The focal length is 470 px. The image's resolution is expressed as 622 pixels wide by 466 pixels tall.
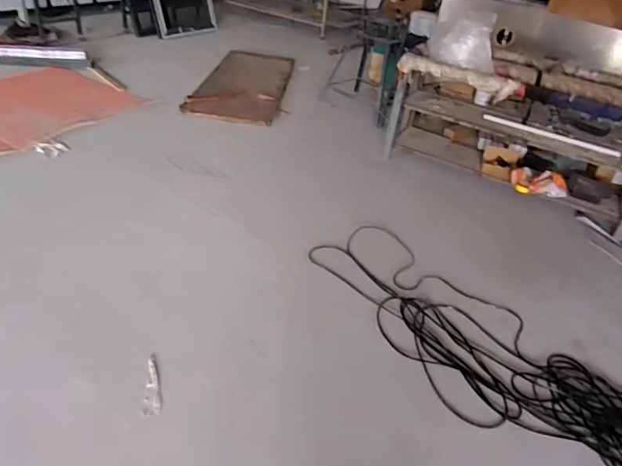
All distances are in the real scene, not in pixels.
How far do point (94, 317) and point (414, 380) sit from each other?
1419 mm

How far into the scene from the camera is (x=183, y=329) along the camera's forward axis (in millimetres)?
2040

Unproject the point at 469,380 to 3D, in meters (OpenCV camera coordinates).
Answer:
(0.631, 0.592, 1.895)

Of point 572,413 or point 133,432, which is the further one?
point 572,413

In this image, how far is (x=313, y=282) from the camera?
91.66 inches

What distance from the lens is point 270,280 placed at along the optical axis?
2.370 m

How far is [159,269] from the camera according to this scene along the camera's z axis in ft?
7.835

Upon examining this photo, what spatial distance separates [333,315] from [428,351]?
1.421 feet

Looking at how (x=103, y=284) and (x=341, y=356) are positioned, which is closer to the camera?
(x=341, y=356)

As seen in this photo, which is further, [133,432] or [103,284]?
[103,284]

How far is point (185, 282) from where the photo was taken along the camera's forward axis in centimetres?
233.7

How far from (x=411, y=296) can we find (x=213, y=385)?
1.012 m

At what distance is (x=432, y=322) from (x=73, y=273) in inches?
68.41

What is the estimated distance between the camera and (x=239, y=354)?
188.6 centimetres

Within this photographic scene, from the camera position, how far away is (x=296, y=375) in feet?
5.856

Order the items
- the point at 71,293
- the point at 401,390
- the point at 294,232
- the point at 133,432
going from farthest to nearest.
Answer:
the point at 294,232 → the point at 71,293 → the point at 401,390 → the point at 133,432

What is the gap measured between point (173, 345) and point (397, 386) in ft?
2.997

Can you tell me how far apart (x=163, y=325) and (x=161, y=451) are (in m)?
0.657

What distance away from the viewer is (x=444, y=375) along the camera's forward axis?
1.886 m

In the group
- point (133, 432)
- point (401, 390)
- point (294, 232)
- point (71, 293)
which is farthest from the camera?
point (294, 232)

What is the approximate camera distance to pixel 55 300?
2.159 m

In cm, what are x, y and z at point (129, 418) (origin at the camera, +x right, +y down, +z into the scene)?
(-62.4, 63.8, 161.0)

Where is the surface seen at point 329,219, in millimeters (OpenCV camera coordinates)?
(108, -80, 2767)
